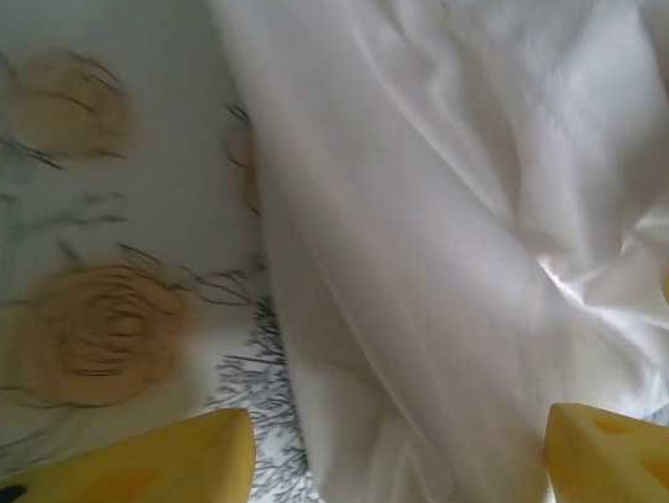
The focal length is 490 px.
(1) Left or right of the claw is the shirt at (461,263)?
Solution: right
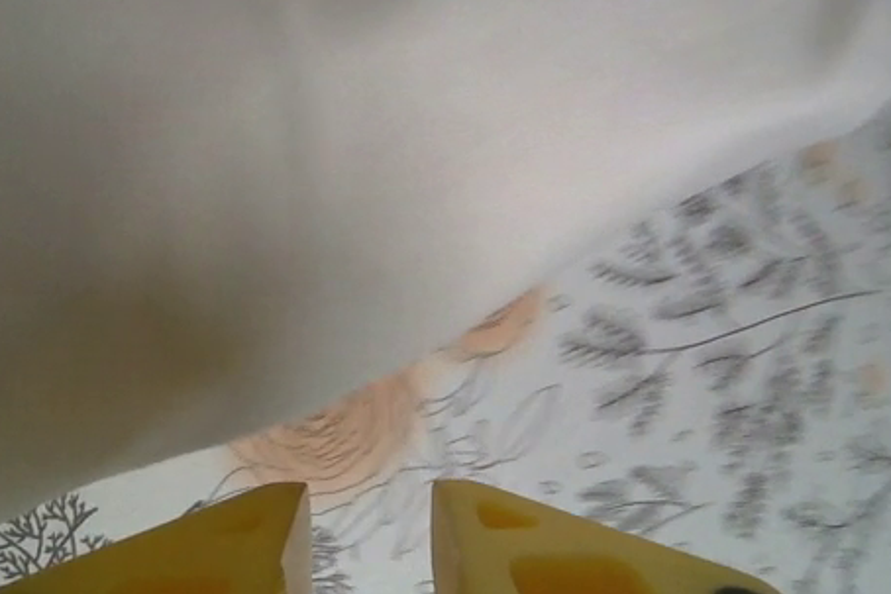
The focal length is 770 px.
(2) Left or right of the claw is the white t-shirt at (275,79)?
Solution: left
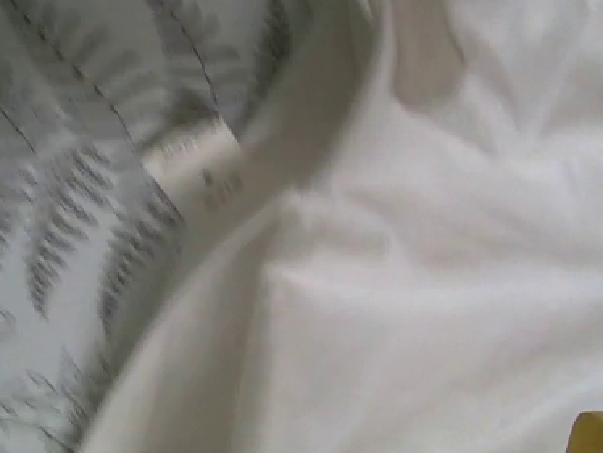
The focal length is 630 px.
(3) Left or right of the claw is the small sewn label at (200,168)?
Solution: left
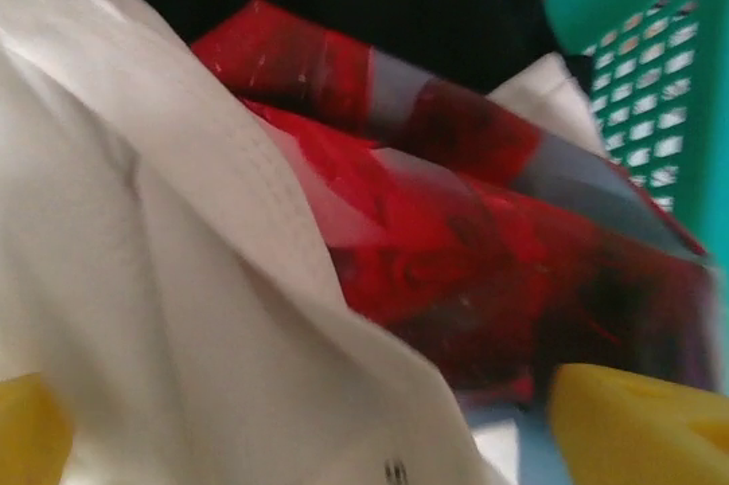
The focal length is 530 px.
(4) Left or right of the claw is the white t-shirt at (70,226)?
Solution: left
